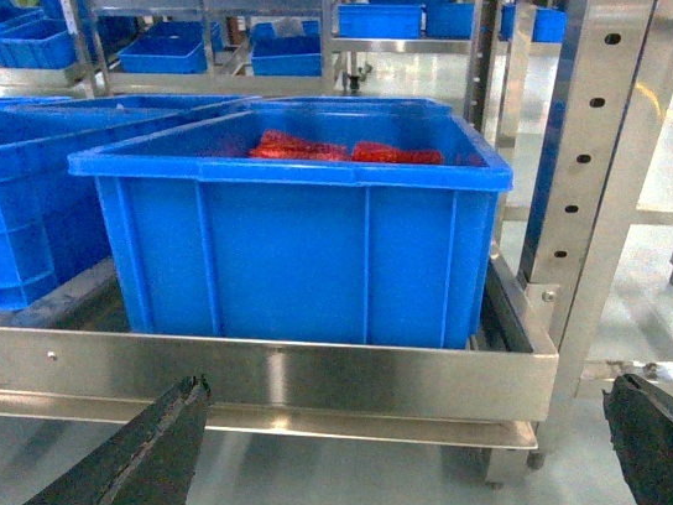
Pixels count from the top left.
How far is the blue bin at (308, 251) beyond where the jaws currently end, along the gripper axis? ~11.2 inches
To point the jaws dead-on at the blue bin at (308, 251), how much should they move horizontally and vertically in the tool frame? left: 2.1 inches, then down: 4.4 inches
